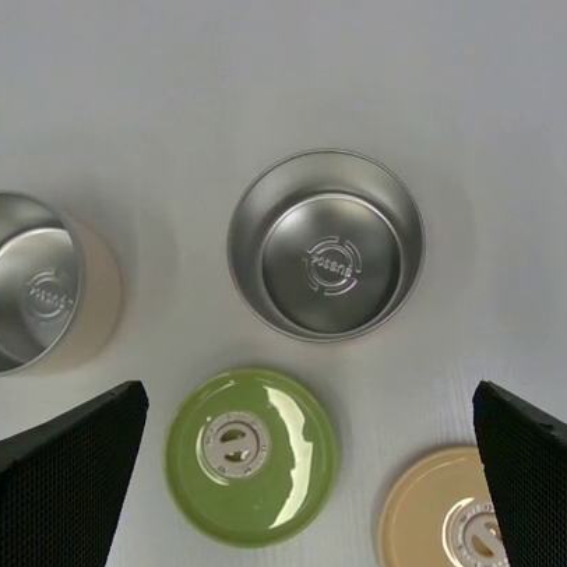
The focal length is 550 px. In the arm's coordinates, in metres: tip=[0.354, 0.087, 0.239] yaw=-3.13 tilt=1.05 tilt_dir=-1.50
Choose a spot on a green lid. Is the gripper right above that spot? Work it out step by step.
Green lid: pixel (252, 444)
Spot straight below the gripper: (338, 402)
Error right in the image ≈ -0.056 m
Error up in the image ≈ -0.028 m
Image right, in the arm's axes = (cos(yaw), sin(yaw)) = (cos(-3.13), sin(-3.13)) = (-1.000, -0.012)
Image up, in the arm's axes = (-sin(yaw), cos(yaw)) = (0.012, -1.000)
Move = error right * image right + error up * image up = -0.056 * (-1.000, -0.012) + (-0.028) * (0.012, -1.000) = (0.056, 0.029) m
Target = tip + move = (0.354, 0.087) + (0.056, 0.029) = (0.410, 0.116) m
Length of the move = sqrt(0.056^2 + 0.029^2) = 0.063 m
Lined up (within 0.02 m)? 0.063 >= 0.02, so no
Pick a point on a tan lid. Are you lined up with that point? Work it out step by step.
Tan lid: pixel (444, 559)
Spot straight below the gripper: (338, 402)
Error right in the image ≈ 0.067 m
Error up in the image ≈ -0.098 m
Image right, in the arm's axes = (cos(yaw), sin(yaw)) = (cos(-3.13), sin(-3.13)) = (-1.000, -0.012)
Image up, in the arm's axes = (-sin(yaw), cos(yaw)) = (0.012, -1.000)
Move = error right * image right + error up * image up = 0.067 * (-1.000, -0.012) + (-0.098) * (0.012, -1.000) = (-0.068, 0.097) m
Target = tip + move = (0.354, 0.087) + (-0.068, 0.097) = (0.286, 0.184) m
Length of the move = sqrt((-0.068)^2 + 0.097^2) = 0.118 m
Lined up (within 0.02 m)? 0.118 >= 0.02, so no
